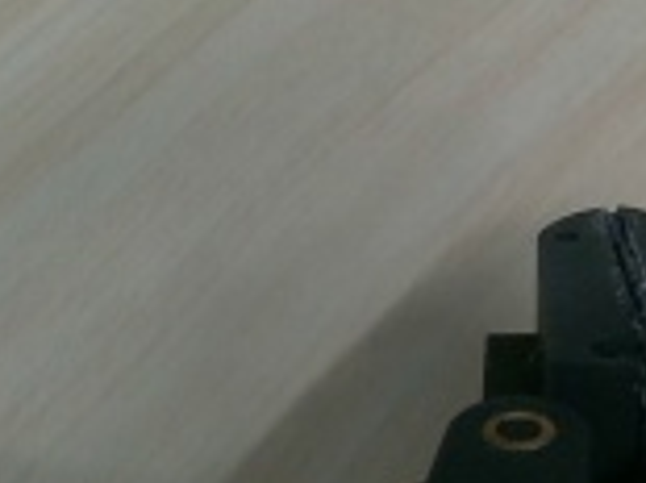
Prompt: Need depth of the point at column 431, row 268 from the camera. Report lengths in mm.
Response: 122 mm

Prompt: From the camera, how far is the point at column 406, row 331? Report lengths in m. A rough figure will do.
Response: 0.12 m

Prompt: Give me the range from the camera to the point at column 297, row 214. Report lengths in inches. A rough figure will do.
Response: 5 in

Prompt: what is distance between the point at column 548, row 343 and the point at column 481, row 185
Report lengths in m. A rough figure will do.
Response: 0.05 m

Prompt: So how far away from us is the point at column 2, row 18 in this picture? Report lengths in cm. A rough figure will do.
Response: 14 cm

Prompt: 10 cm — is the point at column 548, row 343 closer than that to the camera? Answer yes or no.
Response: yes

